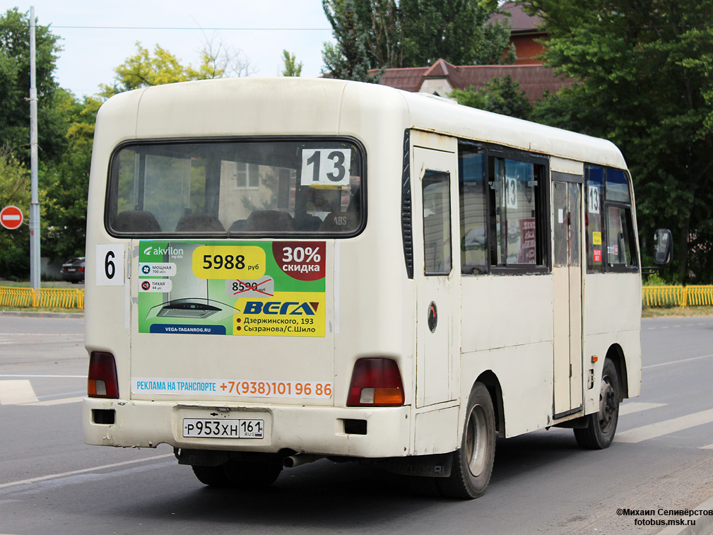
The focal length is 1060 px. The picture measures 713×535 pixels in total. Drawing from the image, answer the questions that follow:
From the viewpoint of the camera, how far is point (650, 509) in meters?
7.25

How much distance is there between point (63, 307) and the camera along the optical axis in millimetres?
34653

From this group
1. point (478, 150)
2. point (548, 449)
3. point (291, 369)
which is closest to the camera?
point (291, 369)

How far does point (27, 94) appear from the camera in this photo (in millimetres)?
75804

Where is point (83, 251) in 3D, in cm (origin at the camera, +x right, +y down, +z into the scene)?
(-1660, -94, 6406)

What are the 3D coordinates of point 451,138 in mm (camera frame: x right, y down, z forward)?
(678, -914, 7500)

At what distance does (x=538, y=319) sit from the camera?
8.84m

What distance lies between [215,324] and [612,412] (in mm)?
5278

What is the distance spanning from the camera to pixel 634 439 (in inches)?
434

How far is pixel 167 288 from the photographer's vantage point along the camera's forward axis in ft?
22.8

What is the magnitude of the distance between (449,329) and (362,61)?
168 ft

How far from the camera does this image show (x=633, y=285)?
1127 cm

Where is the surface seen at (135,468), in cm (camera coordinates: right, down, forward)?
(-191, 173, 911)

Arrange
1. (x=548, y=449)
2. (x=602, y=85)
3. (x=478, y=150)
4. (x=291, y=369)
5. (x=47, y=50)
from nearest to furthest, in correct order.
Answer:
1. (x=291, y=369)
2. (x=478, y=150)
3. (x=548, y=449)
4. (x=602, y=85)
5. (x=47, y=50)

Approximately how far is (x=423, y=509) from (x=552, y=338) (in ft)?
8.00

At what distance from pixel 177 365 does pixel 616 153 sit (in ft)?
19.8

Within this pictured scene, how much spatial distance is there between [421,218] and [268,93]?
1.29m

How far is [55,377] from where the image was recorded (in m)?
16.5

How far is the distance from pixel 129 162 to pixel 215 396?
1.74m

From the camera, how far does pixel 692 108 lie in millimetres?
45036

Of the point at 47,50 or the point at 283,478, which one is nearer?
the point at 283,478

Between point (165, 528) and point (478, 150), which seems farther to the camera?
point (478, 150)

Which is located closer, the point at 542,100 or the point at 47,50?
the point at 542,100
